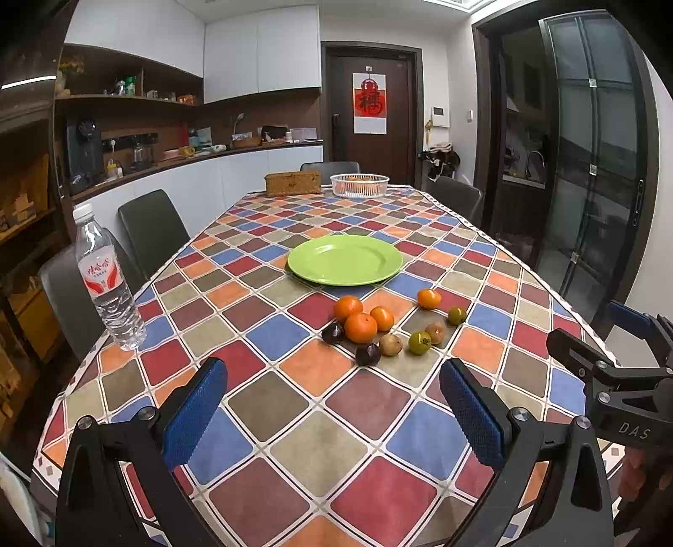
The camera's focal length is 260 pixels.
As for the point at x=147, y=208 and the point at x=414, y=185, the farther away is the point at x=414, y=185.
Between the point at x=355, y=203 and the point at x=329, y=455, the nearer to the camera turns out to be the point at x=329, y=455.
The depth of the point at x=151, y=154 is 128.5 centimeters.
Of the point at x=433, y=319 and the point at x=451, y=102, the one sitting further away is the point at x=451, y=102.
